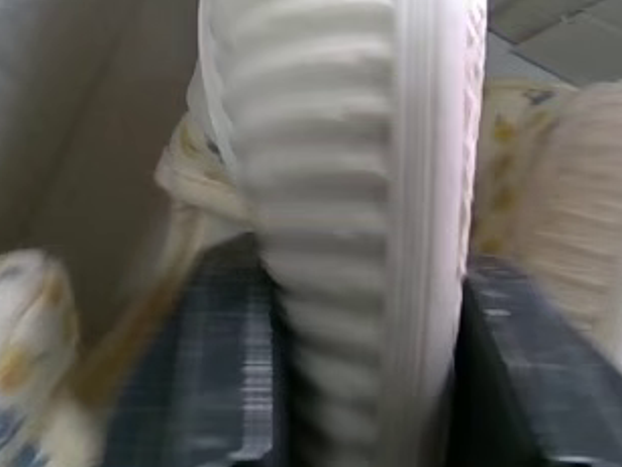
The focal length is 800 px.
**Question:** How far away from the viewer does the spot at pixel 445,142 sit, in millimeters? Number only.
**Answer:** 65

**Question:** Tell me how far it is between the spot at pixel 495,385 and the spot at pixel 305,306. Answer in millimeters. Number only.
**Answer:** 18

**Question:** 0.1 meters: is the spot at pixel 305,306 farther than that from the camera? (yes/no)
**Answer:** No.

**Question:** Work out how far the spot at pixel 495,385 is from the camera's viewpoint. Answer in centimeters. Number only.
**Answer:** 6

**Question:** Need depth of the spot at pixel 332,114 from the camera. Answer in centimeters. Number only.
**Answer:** 7

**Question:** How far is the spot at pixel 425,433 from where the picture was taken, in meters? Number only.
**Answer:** 0.07

